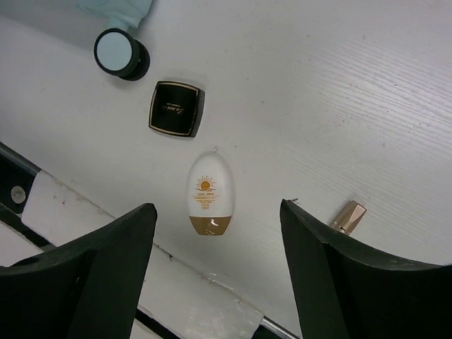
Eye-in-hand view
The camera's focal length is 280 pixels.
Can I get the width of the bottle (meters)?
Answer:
0.059 meters.
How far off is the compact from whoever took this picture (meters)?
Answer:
0.351 meters.
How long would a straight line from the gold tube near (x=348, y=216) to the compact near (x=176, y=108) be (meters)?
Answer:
0.240 meters.
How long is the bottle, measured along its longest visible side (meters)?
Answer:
0.105 meters.
